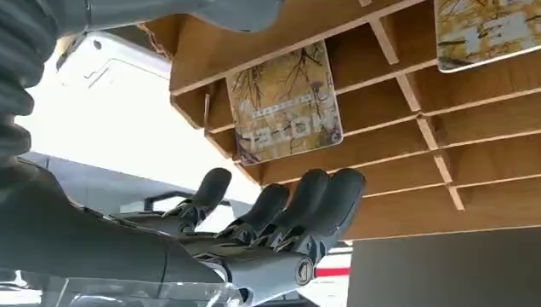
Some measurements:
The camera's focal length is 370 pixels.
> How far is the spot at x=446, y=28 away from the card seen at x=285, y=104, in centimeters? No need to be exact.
8 cm
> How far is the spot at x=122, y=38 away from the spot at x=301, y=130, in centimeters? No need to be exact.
14 cm
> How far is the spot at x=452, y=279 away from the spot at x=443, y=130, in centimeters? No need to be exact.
16 cm
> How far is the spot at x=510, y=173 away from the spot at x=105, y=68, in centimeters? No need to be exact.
25 cm
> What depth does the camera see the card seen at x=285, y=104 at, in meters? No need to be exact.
0.16 m
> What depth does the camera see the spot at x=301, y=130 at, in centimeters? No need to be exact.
15 cm
